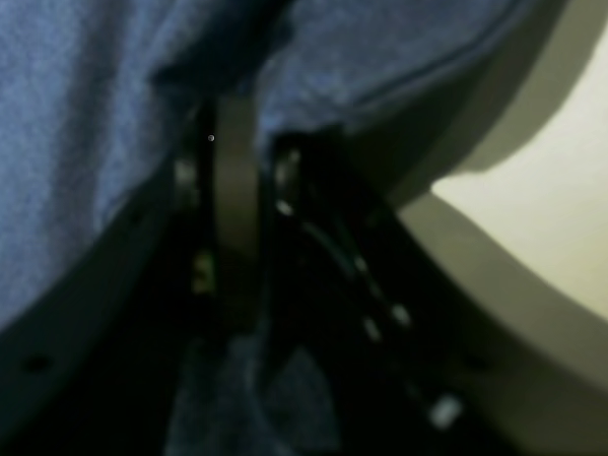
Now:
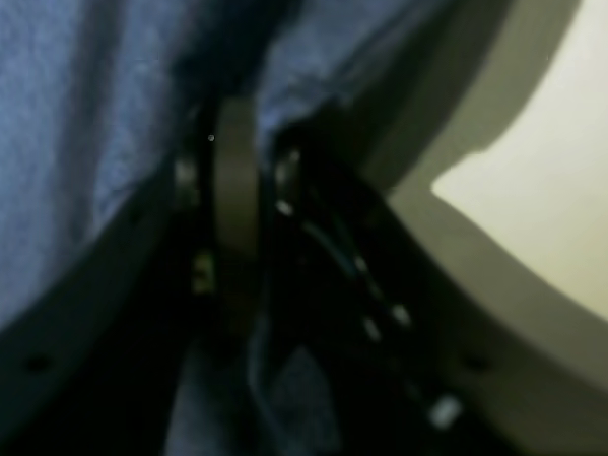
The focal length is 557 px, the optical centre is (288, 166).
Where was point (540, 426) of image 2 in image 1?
on the gripper
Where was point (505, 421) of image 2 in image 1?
on the gripper
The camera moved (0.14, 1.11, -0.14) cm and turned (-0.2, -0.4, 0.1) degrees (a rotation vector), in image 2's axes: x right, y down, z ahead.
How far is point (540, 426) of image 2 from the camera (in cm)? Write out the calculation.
In image 1: it moves with the camera, so can't triangulate
Estimated depth ~ 5.1 cm
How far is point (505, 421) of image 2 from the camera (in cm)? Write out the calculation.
In image 1: it moves with the camera, so can't triangulate
Estimated depth ~ 5.1 cm
